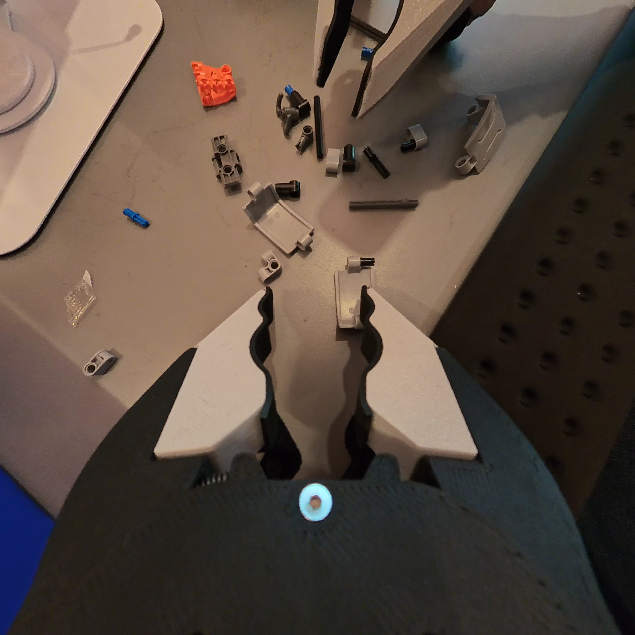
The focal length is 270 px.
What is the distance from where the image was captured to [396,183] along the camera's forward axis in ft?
0.580

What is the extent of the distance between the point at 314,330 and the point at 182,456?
107 millimetres

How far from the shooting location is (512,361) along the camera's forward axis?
5.31 inches

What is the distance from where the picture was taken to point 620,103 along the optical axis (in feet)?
0.518

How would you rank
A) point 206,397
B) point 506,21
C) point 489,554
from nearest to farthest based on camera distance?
point 489,554
point 206,397
point 506,21

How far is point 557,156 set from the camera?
0.161 metres

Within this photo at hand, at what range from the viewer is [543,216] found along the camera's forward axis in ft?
0.487

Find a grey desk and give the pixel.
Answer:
(103, 275)

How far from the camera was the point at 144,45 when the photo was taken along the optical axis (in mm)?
196

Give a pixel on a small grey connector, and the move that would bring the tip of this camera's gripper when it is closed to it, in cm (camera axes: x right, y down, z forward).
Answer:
(270, 270), offset (-2.9, -1.3, 1.0)

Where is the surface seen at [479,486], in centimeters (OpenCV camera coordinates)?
(3.4, 3.5, 5.5)

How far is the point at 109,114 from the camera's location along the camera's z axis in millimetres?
190

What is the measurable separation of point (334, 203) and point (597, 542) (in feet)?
0.761

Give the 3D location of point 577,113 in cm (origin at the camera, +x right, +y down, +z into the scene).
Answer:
(16.3, -12.8, 16.7)

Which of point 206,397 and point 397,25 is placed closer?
point 206,397

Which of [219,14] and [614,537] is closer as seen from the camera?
[614,537]

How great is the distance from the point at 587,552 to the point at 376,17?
0.363 m

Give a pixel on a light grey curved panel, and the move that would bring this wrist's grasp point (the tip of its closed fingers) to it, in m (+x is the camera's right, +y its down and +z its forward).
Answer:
(347, 292), offset (0.018, 0.000, 0.011)

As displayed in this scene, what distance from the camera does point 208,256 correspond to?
0.171 meters

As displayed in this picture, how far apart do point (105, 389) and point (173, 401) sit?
0.403 ft
